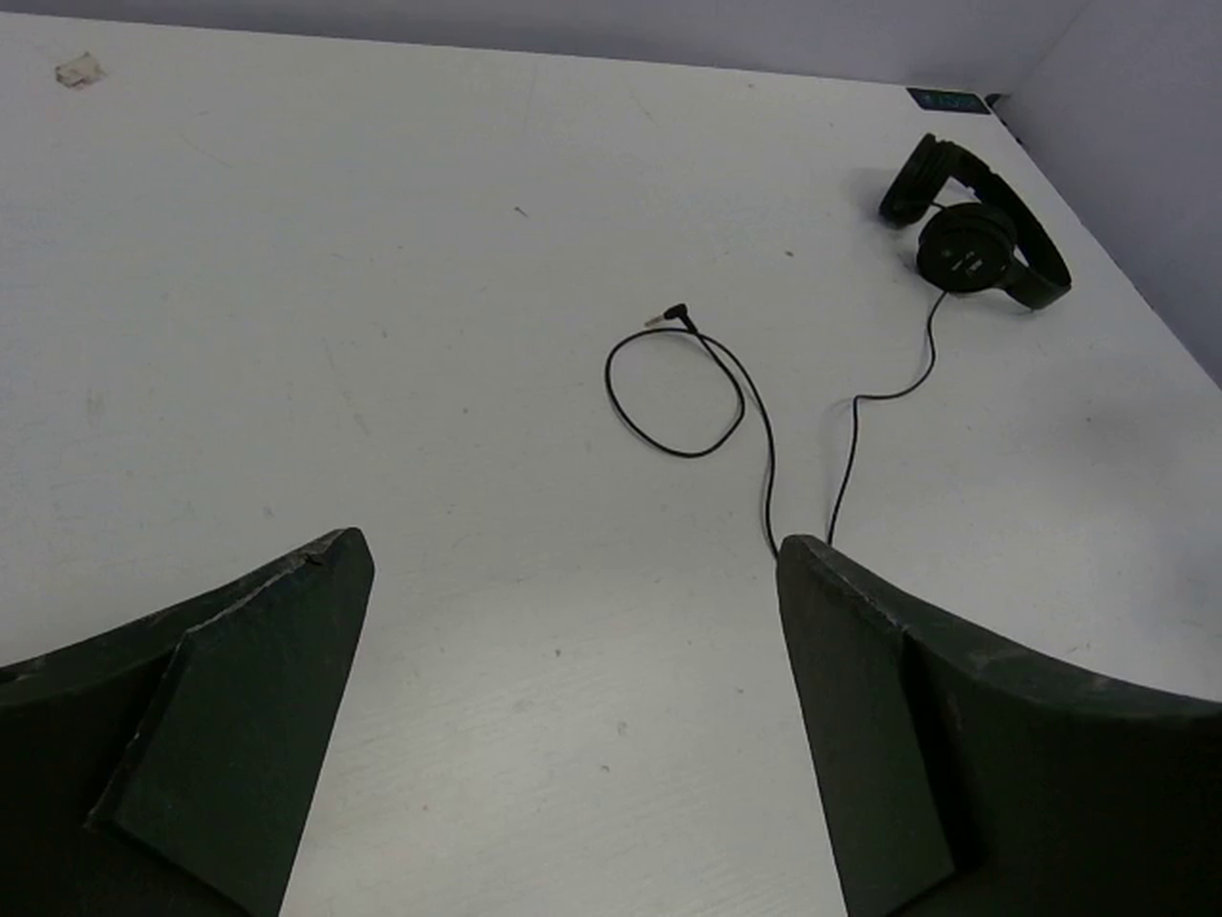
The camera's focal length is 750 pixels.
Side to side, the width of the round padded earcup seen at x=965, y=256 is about 6.8cm.
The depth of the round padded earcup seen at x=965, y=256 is 56.8cm.
